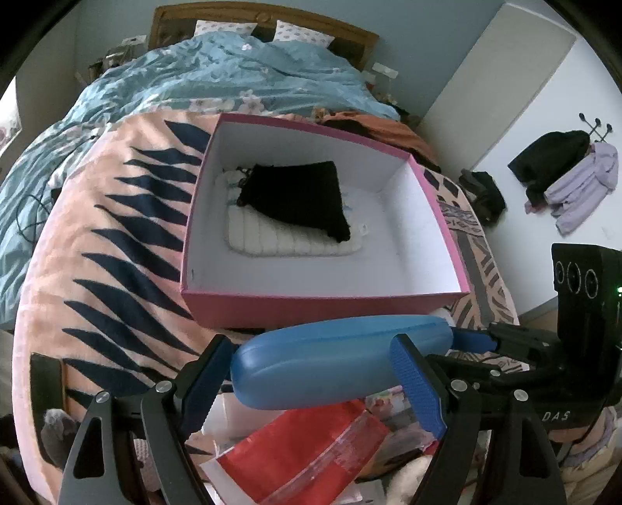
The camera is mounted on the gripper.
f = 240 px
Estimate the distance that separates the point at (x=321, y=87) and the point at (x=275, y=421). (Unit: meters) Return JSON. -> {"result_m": 1.20}
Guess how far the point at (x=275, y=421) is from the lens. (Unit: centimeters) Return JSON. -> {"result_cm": 18}
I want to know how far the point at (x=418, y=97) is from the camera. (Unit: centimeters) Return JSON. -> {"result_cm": 156}
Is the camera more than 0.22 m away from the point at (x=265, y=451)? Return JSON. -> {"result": false}
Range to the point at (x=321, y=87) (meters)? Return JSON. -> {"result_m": 0.86}
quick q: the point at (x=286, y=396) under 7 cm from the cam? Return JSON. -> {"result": false}
